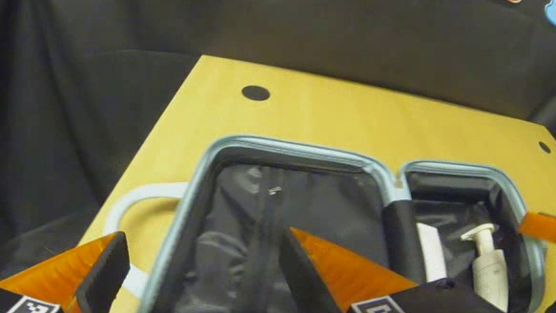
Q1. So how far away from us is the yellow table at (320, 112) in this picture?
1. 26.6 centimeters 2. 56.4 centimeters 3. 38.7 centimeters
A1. 2.

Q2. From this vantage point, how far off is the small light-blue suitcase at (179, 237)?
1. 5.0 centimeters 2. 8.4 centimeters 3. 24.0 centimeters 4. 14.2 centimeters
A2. 3.

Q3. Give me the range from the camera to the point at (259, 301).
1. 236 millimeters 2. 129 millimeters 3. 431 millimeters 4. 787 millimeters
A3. 1.

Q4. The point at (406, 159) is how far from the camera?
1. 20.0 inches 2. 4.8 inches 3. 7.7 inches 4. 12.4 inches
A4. 1.

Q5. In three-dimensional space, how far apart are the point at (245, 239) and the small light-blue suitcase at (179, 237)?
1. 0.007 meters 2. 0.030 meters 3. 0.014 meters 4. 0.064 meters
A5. 4.

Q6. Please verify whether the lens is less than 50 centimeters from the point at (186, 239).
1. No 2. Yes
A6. 2.

